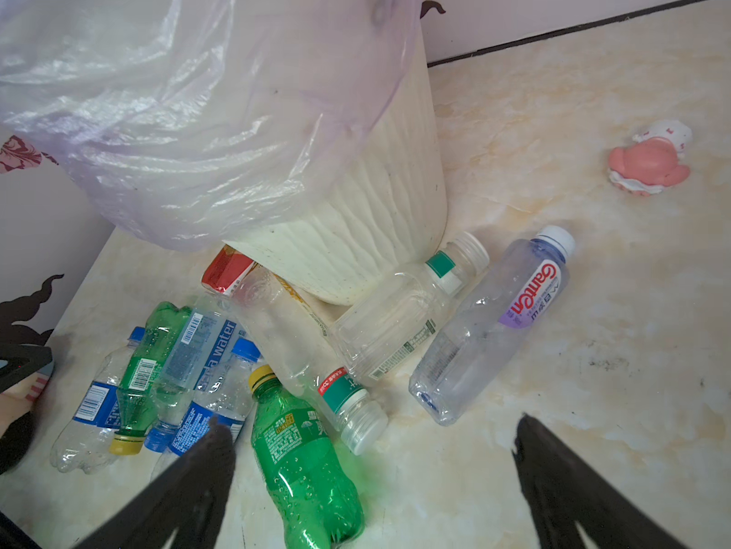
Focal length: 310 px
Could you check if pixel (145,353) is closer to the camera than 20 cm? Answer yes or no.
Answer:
no
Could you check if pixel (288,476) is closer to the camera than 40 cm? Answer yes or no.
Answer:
yes
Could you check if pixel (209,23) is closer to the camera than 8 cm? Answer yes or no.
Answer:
no
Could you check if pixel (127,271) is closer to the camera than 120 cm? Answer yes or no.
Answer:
yes
